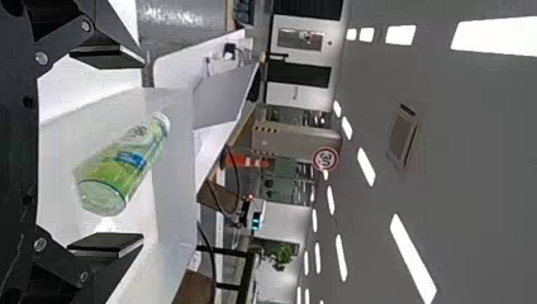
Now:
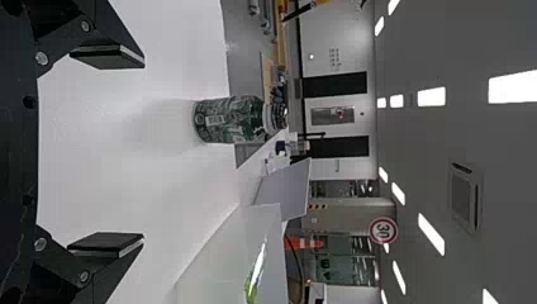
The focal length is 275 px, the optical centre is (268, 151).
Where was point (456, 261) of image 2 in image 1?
[381, 190]
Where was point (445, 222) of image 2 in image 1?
[380, 157]
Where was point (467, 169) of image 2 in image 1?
[412, 111]
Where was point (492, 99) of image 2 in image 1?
[454, 45]
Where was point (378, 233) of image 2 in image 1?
[320, 161]
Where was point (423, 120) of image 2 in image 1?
[386, 58]
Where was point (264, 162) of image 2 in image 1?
[205, 62]
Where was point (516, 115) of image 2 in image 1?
[469, 64]
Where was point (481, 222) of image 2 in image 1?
[410, 160]
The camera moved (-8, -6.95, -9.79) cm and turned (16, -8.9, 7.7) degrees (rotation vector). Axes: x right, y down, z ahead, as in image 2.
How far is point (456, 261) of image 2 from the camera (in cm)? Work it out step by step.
Same point in image 1: (381, 190)
Lens distortion: small
Corrected for the turn = (381, 190) rotated by (-16, 8.9, -7.7) degrees = (458, 259)
Parallax in x = 458 - 456 = 2 px, too small to triangulate
Depth by eye ≈ 399.8 cm
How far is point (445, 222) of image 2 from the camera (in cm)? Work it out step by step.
Same point in image 1: (380, 157)
Lens distortion: small
Corrected for the turn = (380, 157) rotated by (-16, 8.9, -7.7) degrees = (445, 220)
Parallax in y = 220 - 222 = -2 px, too small to triangulate
Depth by eye ≈ 435.9 cm
